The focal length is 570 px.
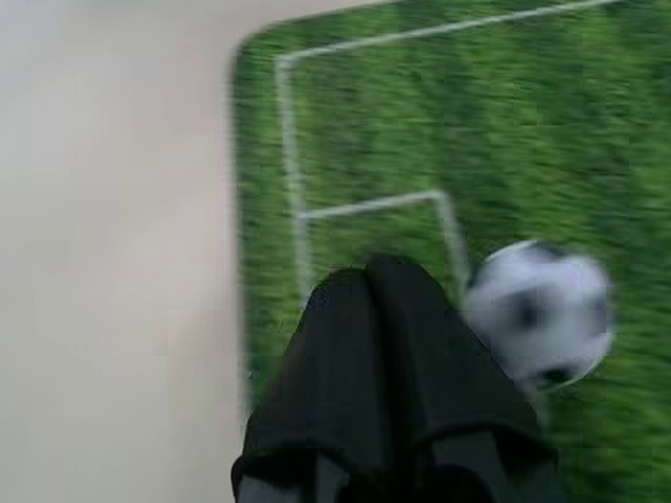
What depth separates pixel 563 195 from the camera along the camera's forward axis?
115 millimetres

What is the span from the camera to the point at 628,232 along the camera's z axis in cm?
10.9

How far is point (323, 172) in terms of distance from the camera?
12.4 centimetres

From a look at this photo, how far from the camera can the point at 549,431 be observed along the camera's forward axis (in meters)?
0.094

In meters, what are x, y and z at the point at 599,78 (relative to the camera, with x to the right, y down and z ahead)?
(0.060, -0.040, 0.128)

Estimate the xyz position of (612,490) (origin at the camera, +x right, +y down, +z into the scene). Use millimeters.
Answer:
(44, 38, 89)

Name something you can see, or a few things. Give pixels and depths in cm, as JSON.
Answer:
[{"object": "ball", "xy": [540, 310], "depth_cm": 8.2}]

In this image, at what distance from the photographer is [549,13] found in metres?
0.139

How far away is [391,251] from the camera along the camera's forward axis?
4.42 inches

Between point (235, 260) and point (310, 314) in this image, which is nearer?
point (310, 314)

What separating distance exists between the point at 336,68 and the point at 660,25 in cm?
7.8

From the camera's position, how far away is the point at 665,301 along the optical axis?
101mm

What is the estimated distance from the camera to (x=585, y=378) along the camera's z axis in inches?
3.82

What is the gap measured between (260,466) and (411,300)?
2.8cm

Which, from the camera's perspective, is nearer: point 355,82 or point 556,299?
point 556,299

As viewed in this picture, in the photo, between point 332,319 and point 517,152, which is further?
point 517,152

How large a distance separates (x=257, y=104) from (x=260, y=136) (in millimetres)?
10

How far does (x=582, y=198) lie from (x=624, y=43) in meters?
0.046
